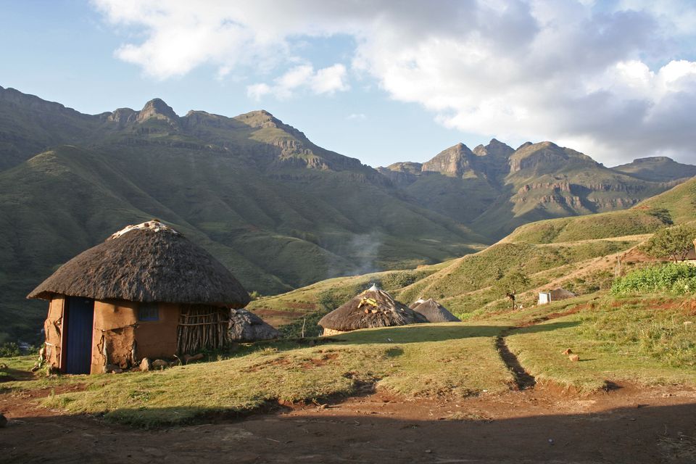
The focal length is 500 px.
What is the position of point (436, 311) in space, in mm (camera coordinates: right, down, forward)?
(5897, 5314, 33188)

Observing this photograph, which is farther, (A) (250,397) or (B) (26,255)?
(B) (26,255)

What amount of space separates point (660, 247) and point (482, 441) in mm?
34303

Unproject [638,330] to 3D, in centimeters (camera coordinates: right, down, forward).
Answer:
(910, 310, 1554)

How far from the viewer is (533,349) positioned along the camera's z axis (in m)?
15.6

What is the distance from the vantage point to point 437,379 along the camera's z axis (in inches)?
474

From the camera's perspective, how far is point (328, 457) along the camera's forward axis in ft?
23.4

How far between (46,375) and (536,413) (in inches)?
576

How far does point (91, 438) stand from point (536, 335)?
15360 millimetres

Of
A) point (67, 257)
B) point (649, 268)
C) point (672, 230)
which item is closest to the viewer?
point (649, 268)

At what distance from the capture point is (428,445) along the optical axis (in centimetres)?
778

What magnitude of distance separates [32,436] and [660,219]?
89.9m

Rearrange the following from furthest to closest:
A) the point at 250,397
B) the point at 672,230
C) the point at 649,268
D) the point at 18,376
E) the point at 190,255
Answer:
the point at 672,230 > the point at 649,268 > the point at 190,255 > the point at 18,376 > the point at 250,397

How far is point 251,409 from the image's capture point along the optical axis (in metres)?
10.0

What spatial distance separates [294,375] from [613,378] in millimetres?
7570

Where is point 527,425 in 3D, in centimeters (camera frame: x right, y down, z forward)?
(319, 343, 881)

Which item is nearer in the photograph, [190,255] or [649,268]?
[190,255]

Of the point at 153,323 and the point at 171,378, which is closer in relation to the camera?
the point at 171,378

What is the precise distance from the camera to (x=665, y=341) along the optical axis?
13.9m

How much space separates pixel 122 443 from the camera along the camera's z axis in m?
8.03

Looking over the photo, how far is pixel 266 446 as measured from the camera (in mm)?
7770

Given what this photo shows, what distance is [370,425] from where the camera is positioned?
8.98m

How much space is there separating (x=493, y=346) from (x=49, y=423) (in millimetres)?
12795
